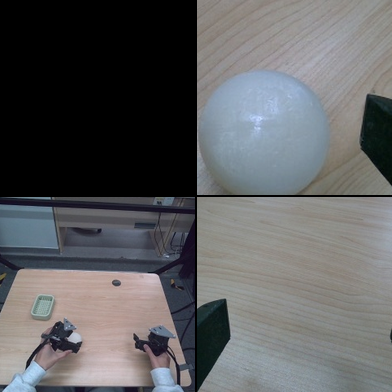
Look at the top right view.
How far away does the white ball at column 264, row 133 sit from the point where this was shot? Tell me briefly. Answer: 11.2 centimetres or so.
How far away does the spot at column 243, row 69 sit from the point where this was shot? Tell me briefly. Answer: 16.1 centimetres or so.
How far away does the spot at column 244, row 117 sit from the point where this was shot? Tell me briefly. Answer: 11.3 centimetres or so.
How far away does the spot at column 206, row 8 sit from the point where this was shot? Tell me briefly. Answer: 17.2 centimetres or so.
How far away does the spot at column 229, row 129 sit from the point where this was shot? Tell me briefly. Answer: 11.0 centimetres or so.
How far away does the spot at column 206, row 95 sit from the point where this was shot? Tell me briefly. Answer: 15.0 centimetres or so.
